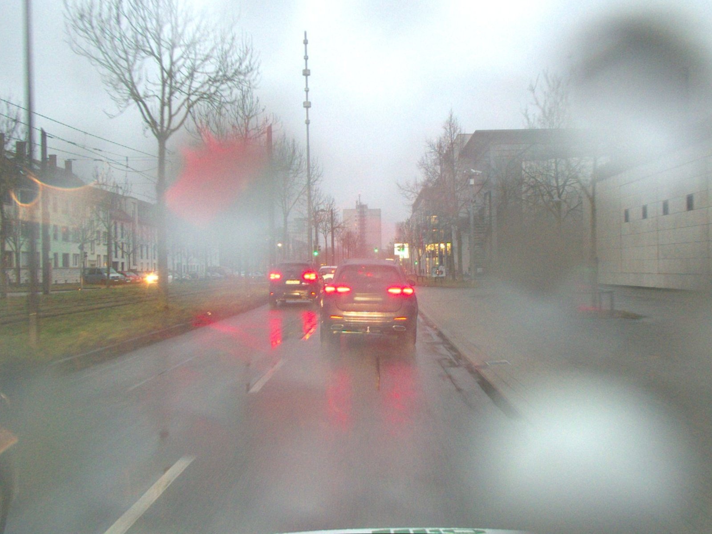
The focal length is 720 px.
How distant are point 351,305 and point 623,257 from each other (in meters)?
26.7

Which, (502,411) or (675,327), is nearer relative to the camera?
(502,411)

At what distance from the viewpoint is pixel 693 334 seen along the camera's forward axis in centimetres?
1301

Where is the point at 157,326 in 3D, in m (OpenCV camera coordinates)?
(-4.26, 1.23, 15.73)

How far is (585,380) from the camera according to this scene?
29.4 feet

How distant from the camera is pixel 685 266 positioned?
28.5 m

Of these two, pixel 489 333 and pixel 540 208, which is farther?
pixel 540 208

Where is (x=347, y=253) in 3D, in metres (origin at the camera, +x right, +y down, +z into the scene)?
(-0.15, -0.23, 12.92)

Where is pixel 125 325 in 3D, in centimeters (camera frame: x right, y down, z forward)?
(-494, 118, 1566)

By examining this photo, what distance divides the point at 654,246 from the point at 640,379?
982 inches

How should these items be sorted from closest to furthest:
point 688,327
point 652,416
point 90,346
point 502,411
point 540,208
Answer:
point 652,416 → point 502,411 → point 90,346 → point 688,327 → point 540,208

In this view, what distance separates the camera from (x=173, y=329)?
15.9 meters

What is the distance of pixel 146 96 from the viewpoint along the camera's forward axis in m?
20.4

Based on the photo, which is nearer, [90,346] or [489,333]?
[90,346]

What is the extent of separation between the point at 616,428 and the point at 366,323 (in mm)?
6781

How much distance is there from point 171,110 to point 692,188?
65.3 ft

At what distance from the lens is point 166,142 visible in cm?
1980

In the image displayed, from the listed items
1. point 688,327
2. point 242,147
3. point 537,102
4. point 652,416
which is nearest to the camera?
point 652,416

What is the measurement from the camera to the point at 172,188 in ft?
64.9

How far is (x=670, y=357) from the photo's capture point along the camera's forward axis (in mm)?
10444

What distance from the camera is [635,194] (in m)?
33.9

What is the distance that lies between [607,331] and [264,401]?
8.62 metres

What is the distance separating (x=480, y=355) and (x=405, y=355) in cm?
148
